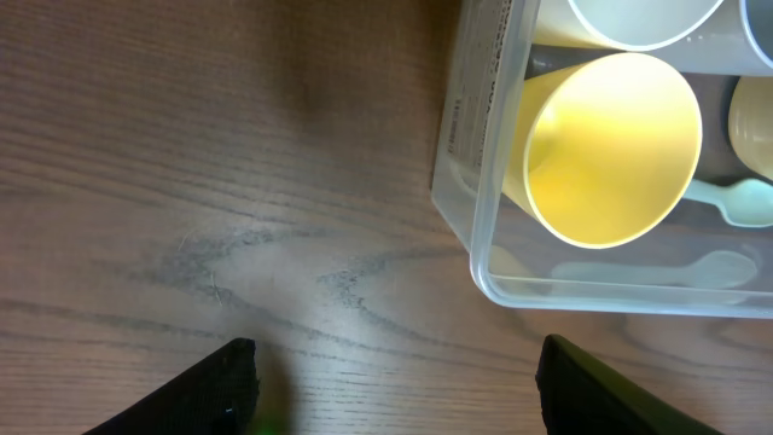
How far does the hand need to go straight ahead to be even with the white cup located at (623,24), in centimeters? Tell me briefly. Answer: Still 8.7 cm.
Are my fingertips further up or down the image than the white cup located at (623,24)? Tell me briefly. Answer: The fingertips are further down in the image.
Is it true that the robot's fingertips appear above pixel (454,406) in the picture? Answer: Yes.
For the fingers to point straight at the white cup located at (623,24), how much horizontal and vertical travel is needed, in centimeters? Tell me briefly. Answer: Roughly 8.6 cm right and 7.3 cm up.
